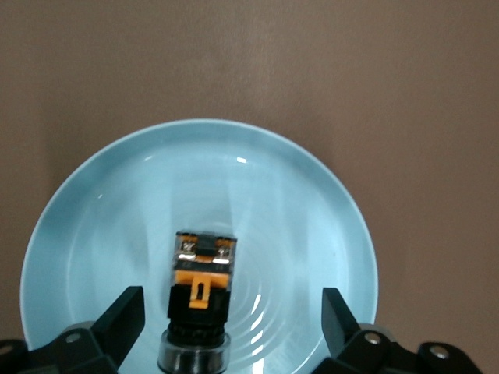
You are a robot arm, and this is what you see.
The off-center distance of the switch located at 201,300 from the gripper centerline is 0.5 inches left.
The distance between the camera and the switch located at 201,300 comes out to 5.5 inches.
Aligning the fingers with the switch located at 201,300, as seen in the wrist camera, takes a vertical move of 0.5 inches up.
